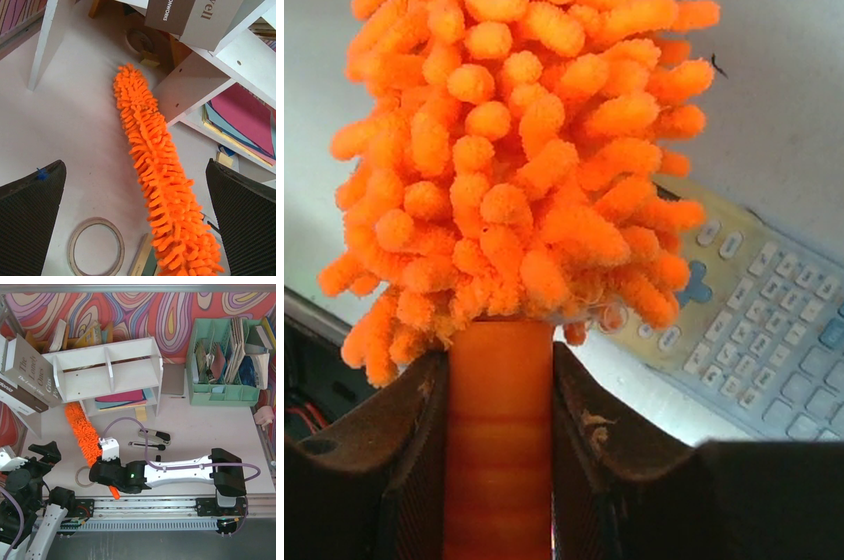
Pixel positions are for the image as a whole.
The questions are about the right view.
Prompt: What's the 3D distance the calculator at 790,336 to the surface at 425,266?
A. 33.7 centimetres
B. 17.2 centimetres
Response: B

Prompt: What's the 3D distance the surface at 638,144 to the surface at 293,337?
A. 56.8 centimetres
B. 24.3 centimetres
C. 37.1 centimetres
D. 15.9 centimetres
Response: B

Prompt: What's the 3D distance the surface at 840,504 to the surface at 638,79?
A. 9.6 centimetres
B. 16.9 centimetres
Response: A

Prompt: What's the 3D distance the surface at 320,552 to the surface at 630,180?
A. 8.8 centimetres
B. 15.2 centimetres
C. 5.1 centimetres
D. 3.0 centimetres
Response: A

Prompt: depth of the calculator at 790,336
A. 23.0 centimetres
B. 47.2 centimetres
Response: A

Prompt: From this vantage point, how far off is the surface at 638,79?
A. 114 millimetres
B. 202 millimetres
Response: A

